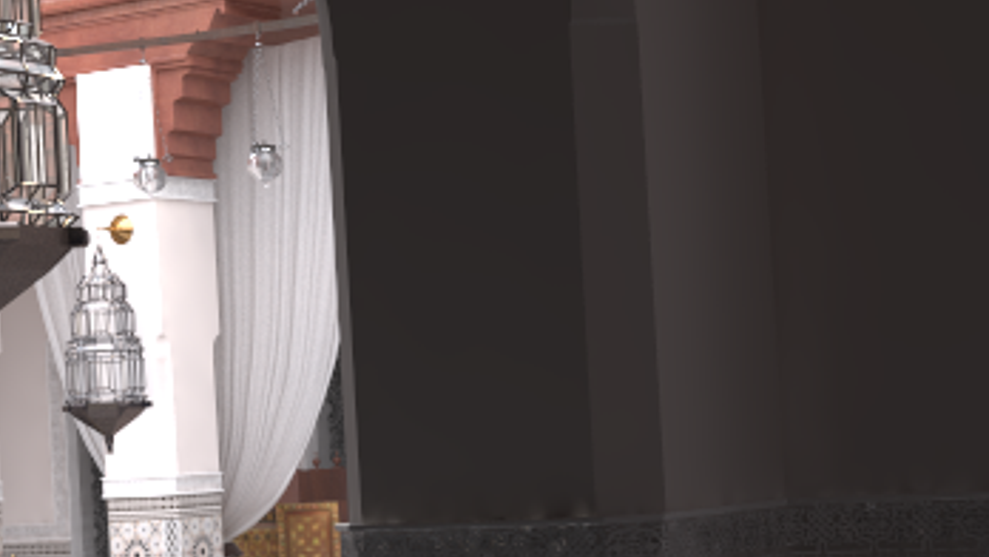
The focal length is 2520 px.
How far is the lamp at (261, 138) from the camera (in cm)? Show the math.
Opposite edges: (262, 41), (267, 185)
Actual span ≈ 32.3 cm
Span in pixels = √((267 - 262)² + (185 - 41)²) = 144 px
Depth = focal length × actual span / span in pixels = 2520 × 32.3 / 144 = 565.2 cm
